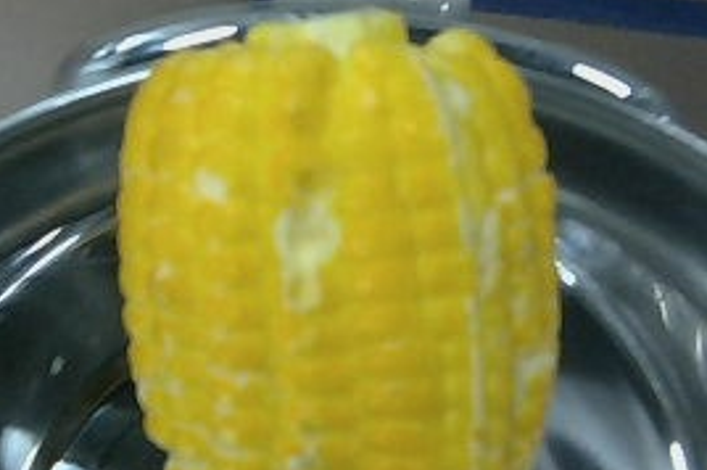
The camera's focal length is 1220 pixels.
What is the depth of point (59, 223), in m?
0.208
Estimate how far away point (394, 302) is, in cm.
11.9
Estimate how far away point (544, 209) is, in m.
0.131
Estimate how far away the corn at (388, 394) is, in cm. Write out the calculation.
Physical size ≈ 4.3 cm
Edges: (143, 405), (548, 387)
Size in the image = √((548 - 143)² + (405 - 387)²) = 405 px
Distance = focal length × physical size / size in the image = 1220 × 4.3 / 405 = 13.0 cm
